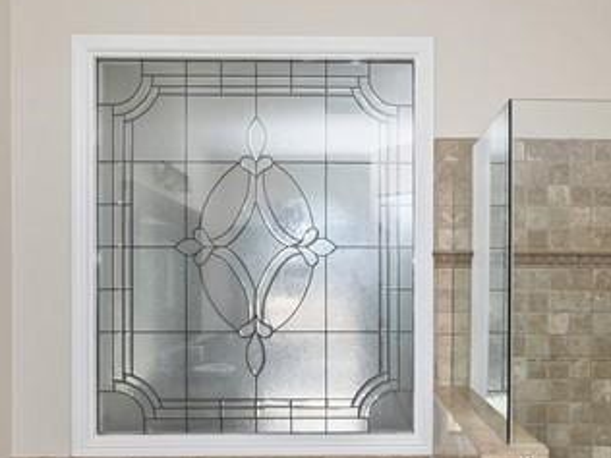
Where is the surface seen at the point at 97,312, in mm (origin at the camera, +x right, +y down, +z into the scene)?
(-815, 337, 2678)

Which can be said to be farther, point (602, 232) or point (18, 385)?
point (18, 385)

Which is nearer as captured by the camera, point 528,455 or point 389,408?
point 528,455

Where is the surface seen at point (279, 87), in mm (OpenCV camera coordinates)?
(-94, -553, 2694)

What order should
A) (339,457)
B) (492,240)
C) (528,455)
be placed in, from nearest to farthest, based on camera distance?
(528,455)
(492,240)
(339,457)

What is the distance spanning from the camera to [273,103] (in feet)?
8.85

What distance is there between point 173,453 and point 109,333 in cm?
54

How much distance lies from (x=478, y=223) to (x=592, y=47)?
0.95 meters

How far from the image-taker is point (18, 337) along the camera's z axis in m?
2.66

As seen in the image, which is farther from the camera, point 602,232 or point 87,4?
point 87,4

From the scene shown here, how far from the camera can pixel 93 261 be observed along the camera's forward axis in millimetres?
2672

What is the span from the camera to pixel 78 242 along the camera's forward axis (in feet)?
8.71

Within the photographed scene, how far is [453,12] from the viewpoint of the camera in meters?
2.62

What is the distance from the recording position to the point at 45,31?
2.73 meters

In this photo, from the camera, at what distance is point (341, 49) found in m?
2.63

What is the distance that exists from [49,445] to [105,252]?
79 centimetres

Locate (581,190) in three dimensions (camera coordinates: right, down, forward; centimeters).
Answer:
(94, -13, 219)

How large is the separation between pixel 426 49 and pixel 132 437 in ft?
6.27

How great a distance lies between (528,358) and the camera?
202 cm

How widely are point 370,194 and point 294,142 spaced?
1.20 feet

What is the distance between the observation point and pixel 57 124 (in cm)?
271

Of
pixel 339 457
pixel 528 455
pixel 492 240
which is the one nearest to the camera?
pixel 528 455

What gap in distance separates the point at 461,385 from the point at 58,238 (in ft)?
5.47
